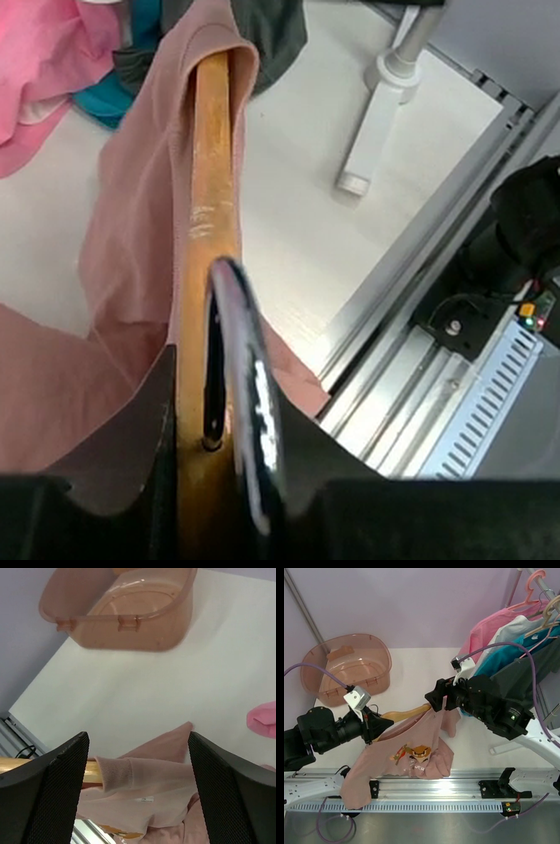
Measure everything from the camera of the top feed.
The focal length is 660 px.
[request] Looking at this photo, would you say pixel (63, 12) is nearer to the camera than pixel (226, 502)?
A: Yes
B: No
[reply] B
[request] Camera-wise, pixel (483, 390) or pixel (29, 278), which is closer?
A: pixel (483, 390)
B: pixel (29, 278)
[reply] B
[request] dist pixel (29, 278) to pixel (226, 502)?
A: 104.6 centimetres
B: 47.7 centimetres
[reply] B
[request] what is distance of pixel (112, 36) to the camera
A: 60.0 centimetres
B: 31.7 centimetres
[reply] A
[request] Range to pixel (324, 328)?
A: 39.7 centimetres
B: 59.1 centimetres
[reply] B
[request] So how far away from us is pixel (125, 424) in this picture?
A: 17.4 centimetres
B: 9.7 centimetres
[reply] B
